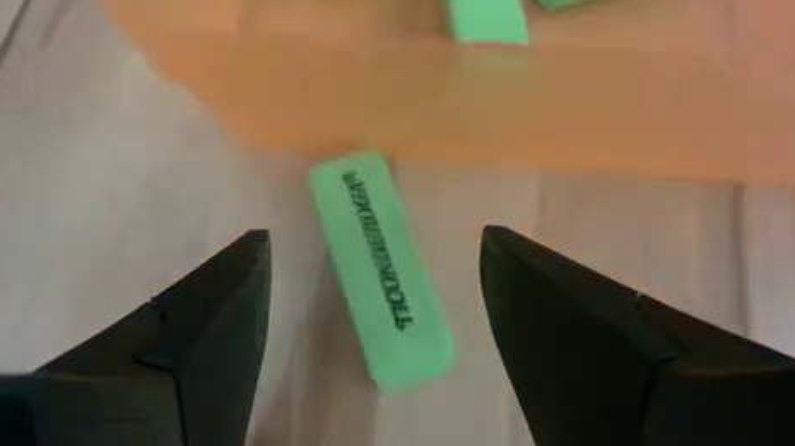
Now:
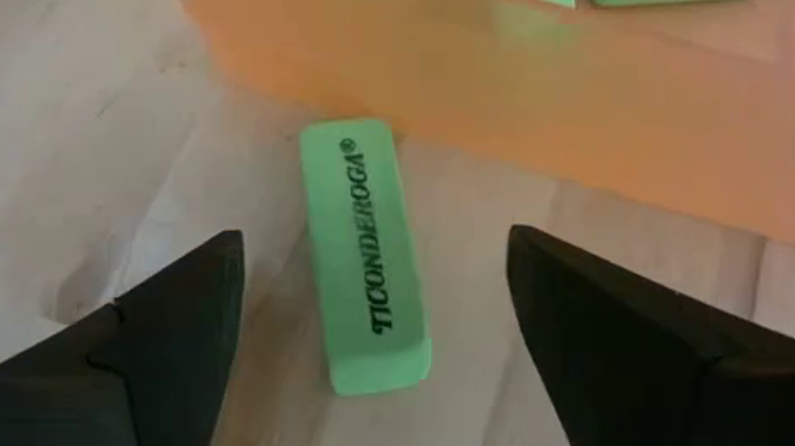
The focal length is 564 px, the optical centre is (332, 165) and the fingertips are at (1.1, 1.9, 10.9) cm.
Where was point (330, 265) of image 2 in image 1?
[352, 278]
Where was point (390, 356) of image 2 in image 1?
[417, 348]
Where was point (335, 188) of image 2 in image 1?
[345, 214]
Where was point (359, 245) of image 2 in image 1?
[373, 257]
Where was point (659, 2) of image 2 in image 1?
out of view
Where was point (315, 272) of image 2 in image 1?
[341, 286]
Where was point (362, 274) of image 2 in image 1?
[380, 281]
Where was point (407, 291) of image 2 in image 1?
[421, 290]
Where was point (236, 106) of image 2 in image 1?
[253, 163]
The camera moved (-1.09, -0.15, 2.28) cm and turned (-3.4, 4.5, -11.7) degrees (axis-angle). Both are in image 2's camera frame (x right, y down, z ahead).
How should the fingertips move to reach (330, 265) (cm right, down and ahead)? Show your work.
In image 1: (352, 278)
Lens distortion: small
Without the rotation = (352, 278) rotated by (3.4, -4.5, 11.7) degrees = (288, 241)
Disparity in x = 288 - 330 = -42 px
Pixels from centre = 288 - 332 = -44 px
Depth = (focal length · move right - pixels from centre · move ahead) / disparity = (564 · (-1.09) - (-44) · 2.28) / (-42) = (-614.76 - (-100.32)) / (-42) = -514.44 / (-42) = 12.2 cm
Right of the camera = (x - centre x) · depth / focal length = (330 - 332) · 12.2 / 564 = 0.0 cm
Down from the camera = (y - centre y) · depth / focal length = (265 - 165) · 12.2 / 564 = 2.2 cm
Offset = (right, down, depth) - fingertips = (0.0, 2.2, 12.2) - (1.1, 1.9, 10.9) = (-1.1, 0.3, 1.3) cm
If I closed now, would that point be between the fingertips? maybe
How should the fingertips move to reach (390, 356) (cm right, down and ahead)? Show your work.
In image 1: (417, 348)
Lens distortion: small
Without the rotation = (417, 348) rotated by (3.4, -4.5, 11.7) degrees = (337, 319)
Disparity in x = 337 - 390 = -53 px
Pixels from centre = 337 - 332 = 5 px
Depth = (focal length · move right - pixels from centre · move ahead) / disparity = (564 · (-1.09) - 5 · 2.28) / (-53) = (-614.76 - 11.4) / (-53) = -626.16 / (-53) = 11.8 cm
Right of the camera = (x - centre x) · depth / focal length = (390 - 332) · 11.8 / 564 = 1.2 cm
Down from the camera = (y - centre y) · depth / focal length = (356 - 165) · 11.8 / 564 = 4.0 cm
Offset = (right, down, depth) - fingertips = (1.2, 4.0, 11.8) - (1.1, 1.9, 10.9) = (0.1, 2.1, 0.9) cm
If I closed now, would that point be between the fingertips? no
